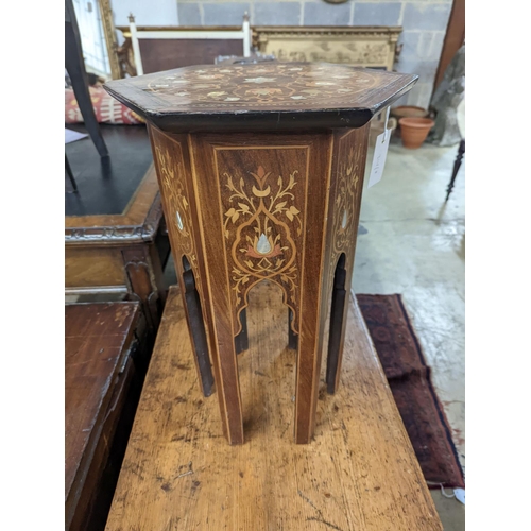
**Question:** What's the end-to-end length of the inlaid tabletop?
**Answer:** ~36.9 cm.

**Question:** The hexagonal occasional table @ (261, 203) — real length?
**Answer:** ~47.3 cm.

**Question:** What's the range from the camera to the hexagonal occasional table @ (261, 203)?
**Answer:** ~61.9 cm.

**Question:** Determine the length of the paper auction tag @ (379, 157).
**Answer:** ~8.8 cm.

